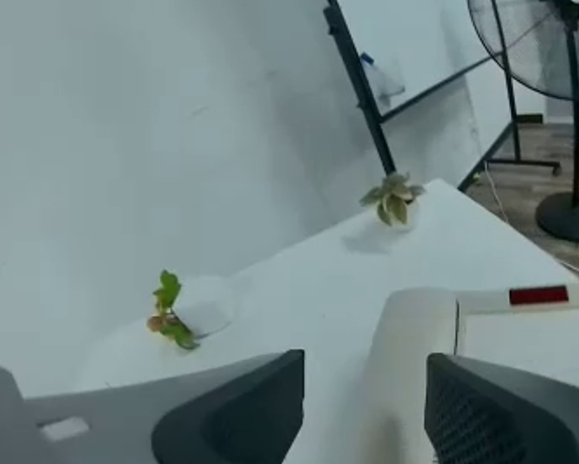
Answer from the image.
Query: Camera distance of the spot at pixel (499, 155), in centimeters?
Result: about 148.4 centimeters
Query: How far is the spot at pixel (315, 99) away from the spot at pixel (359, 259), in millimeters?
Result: about 733 millimeters
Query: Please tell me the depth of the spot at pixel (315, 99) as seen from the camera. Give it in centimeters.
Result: about 88.1 centimeters
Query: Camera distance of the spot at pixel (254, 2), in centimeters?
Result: about 71.2 centimeters
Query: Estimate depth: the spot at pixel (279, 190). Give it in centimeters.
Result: about 89.2 centimeters
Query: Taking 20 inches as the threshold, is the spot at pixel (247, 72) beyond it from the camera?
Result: yes
